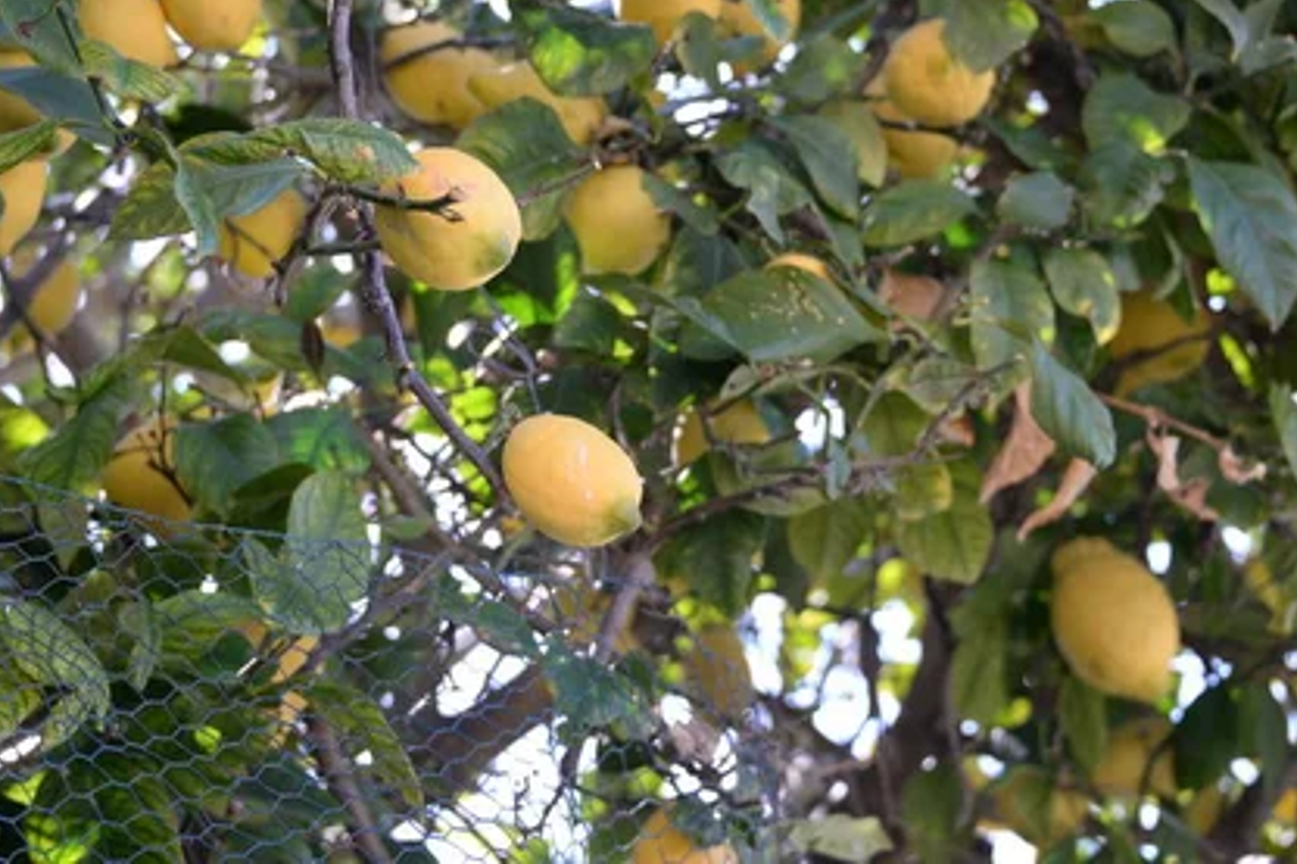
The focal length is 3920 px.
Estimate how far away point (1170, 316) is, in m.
1.933
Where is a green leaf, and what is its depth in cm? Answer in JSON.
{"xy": [784, 316], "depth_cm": 165.6}
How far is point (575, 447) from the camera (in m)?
1.474
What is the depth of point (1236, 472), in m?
1.845
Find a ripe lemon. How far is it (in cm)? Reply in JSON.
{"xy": [1114, 622], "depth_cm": 191.4}
